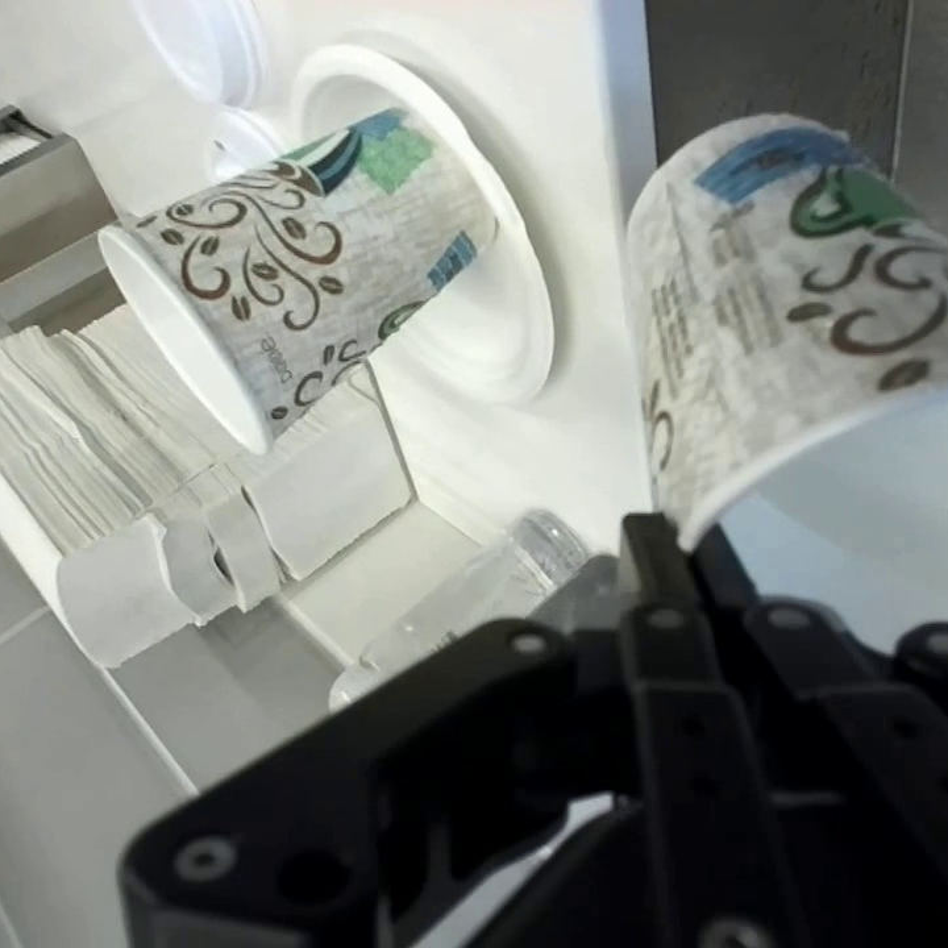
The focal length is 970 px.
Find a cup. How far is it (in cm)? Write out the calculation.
Pixel: (275, 274)
Endpoints: (238, 178), (385, 339)
Apparent span = √((385 - 238)² + (339 - 178)²) = 218 px
Physical span ≈ 6.8 cm
Distance = focal length · physical span / apparent span = 970 · 6.8 / 218 = 30.3 cm
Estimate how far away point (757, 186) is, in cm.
19.8
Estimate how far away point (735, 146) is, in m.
0.21
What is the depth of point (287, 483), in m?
0.52
